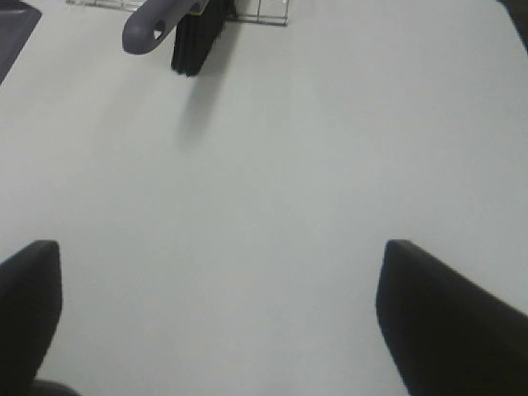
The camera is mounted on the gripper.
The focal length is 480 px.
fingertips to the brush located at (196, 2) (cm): 40.3
